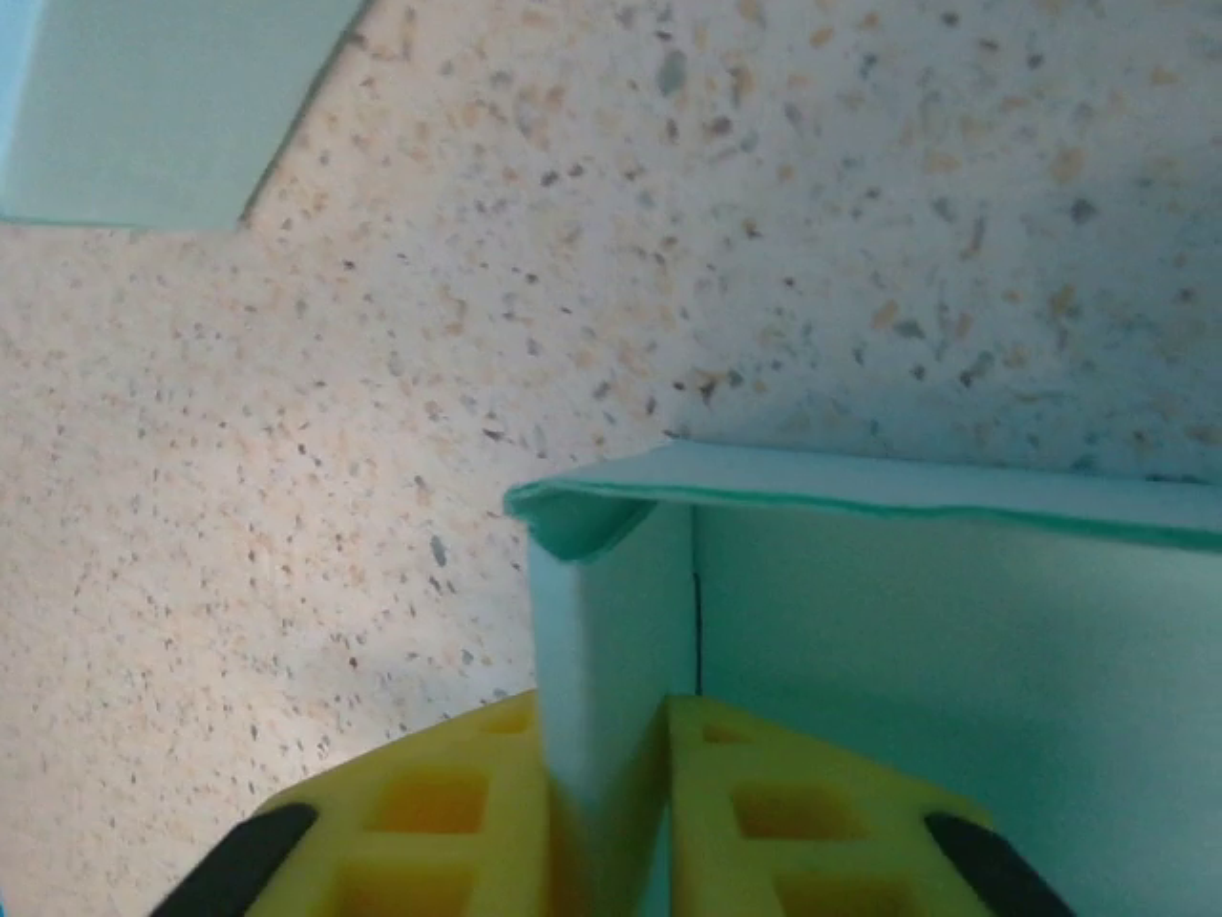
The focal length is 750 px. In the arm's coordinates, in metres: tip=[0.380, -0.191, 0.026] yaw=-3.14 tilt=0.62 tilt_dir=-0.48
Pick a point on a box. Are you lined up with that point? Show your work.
Box: at (611, 610)
Spot straight below the gripper: (686, 675)
Error right in the image ≈ 0.009 m, after correcting for the viewing angle (in raw pixels, the point is left of the landing spot)
Error up in the image ≈ 0.024 m
Image right, in the arm's axes = (cos(yaw), sin(yaw)) = (cos(-3.14), sin(-3.14)) = (-1.000, -0.002)
Image up, in the arm's axes = (-sin(yaw), cos(yaw)) = (0.002, -1.000)
Move = error right · image right + error up · image up = 0.009 · (-1.000, -0.002) + 0.024 · (0.002, -1.000) = (-0.009, -0.024) m
Goal = tip + move = (0.380, -0.191) + (-0.009, -0.024) = (0.371, -0.215) m
Distance to move = √((-0.009)² + (-0.024)²) = 0.026 m
Lined up (within 0.02 m)? 0.026 ≥ 0.02, so no
